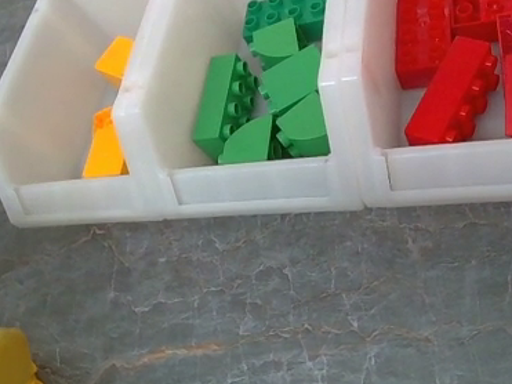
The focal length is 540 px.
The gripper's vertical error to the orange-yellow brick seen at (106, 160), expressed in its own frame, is 83 millimeters down.
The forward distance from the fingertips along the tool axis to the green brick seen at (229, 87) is 247 millimeters.
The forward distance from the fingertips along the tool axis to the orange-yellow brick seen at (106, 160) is 239 millimeters.
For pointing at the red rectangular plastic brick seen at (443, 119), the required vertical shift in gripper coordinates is down.
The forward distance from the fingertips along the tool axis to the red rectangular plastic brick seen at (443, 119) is 174 millimeters.
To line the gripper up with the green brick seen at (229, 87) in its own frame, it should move 44 millimeters left and 37 millimeters down.
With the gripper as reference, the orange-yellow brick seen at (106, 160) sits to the left.
